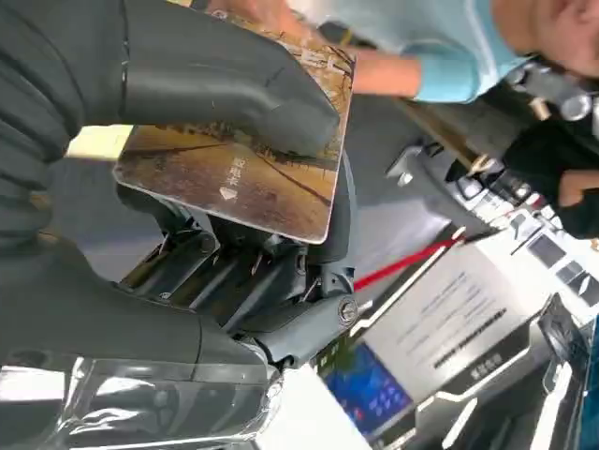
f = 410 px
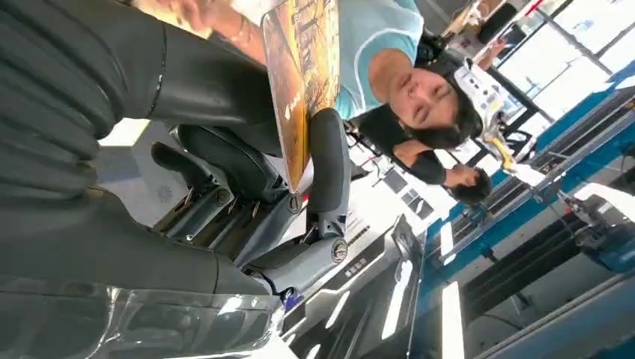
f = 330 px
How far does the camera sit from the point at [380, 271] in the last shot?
6.71 m.
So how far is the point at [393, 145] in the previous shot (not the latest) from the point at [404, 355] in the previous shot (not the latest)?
5.06 m.
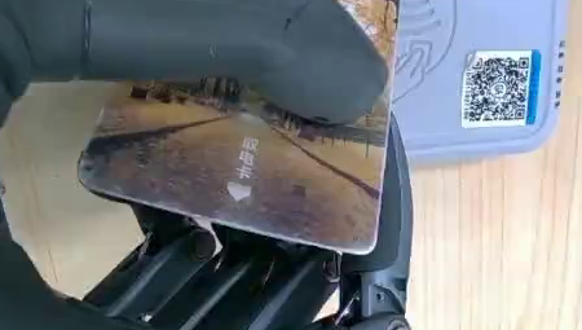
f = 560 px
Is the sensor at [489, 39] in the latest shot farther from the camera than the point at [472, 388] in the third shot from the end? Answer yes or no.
No.
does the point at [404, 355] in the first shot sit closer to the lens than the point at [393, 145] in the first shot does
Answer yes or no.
No.
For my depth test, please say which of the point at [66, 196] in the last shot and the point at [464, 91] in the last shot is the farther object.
The point at [66, 196] in the last shot.
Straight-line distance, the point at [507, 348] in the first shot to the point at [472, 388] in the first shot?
0.90 m.
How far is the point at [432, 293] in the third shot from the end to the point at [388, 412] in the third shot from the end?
2.33 m.
